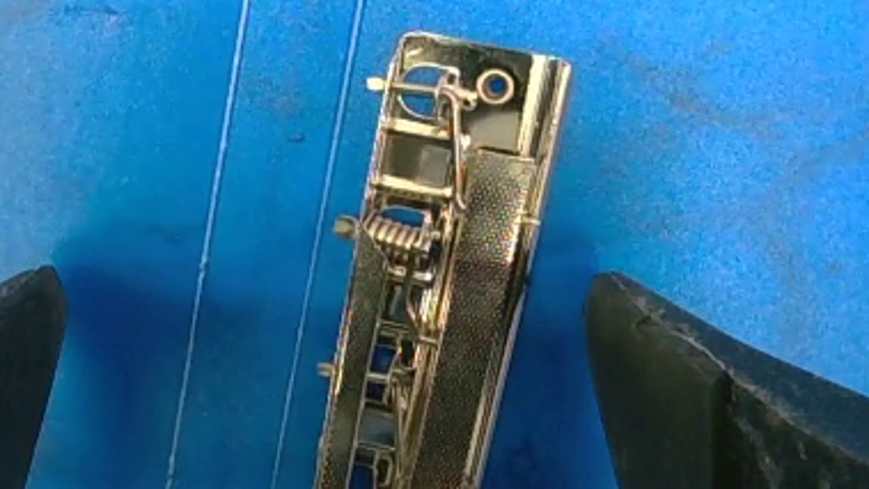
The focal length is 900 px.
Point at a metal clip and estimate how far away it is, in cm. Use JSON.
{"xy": [443, 233], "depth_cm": 13.3}
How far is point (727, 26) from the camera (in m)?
0.139
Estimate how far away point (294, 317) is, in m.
0.150
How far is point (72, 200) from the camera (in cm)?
14.9
